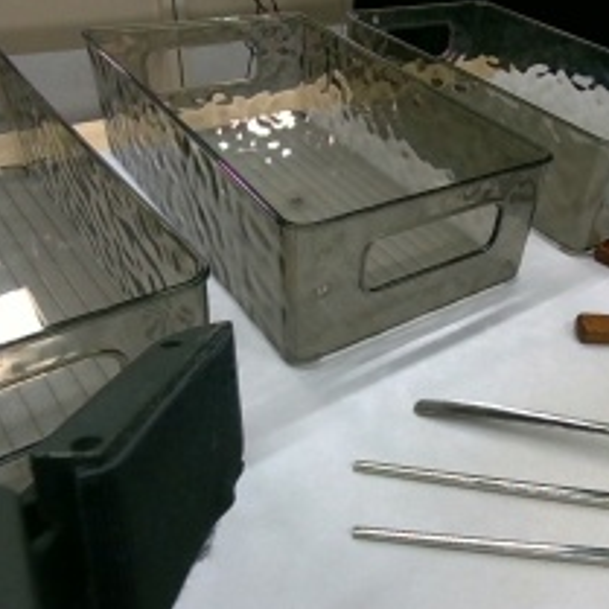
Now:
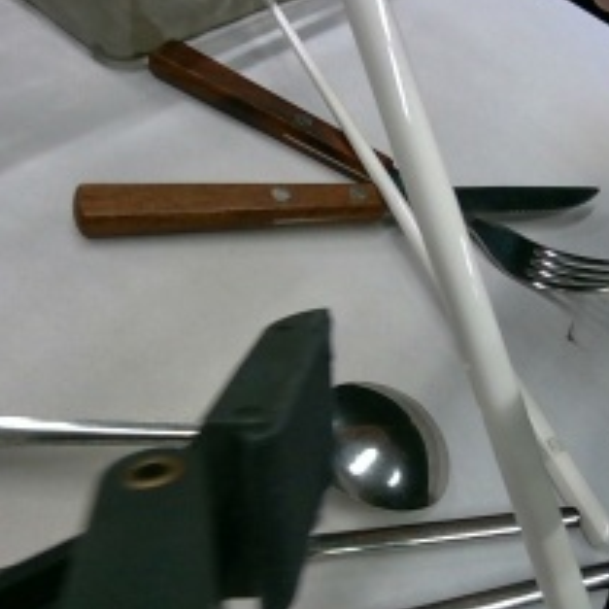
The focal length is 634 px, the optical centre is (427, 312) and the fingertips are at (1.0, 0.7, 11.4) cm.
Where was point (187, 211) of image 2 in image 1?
out of view
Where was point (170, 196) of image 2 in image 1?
out of view
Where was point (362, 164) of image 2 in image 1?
out of view
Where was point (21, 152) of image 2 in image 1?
[539, 298]
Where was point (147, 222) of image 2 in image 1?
out of view
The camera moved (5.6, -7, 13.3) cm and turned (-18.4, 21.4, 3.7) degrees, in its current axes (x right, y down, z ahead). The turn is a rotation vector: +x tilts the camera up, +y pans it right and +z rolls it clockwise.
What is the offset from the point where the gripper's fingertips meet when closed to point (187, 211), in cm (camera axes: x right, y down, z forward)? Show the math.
Match in image 1: out of view, so can't triangulate
Depth by eye ≈ 19.7 cm
Right of the camera = (x - centre x) * depth / focal length = (187 - 427) * 19.7 / 634 = -7.5 cm
Down from the camera = (y - centre y) * depth / focal length = (211 - 312) * 19.7 / 634 = -3.1 cm
From the fingertips = (right, down, depth) - fingertips = (-7.5, -3.1, 19.7) - (1.0, 0.7, 11.4) = (-8.5, -3.8, 8.3) cm
Between the fingers? no
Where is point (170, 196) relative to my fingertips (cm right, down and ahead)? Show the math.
Match in image 1: out of view, so can't triangulate
Depth by eye ≈ 19.7 cm
Right of the camera = (x - centre x) * depth / focal length = (170 - 427) * 19.7 / 634 = -8.0 cm
Down from the camera = (y - centre y) * depth / focal length = (196 - 312) * 19.7 / 634 = -3.6 cm
From the fingertips = (right, down, depth) - fingertips = (-8.0, -3.6, 19.7) - (1.0, 0.7, 11.4) = (-9.0, -4.3, 8.3) cm
Between the fingers? no
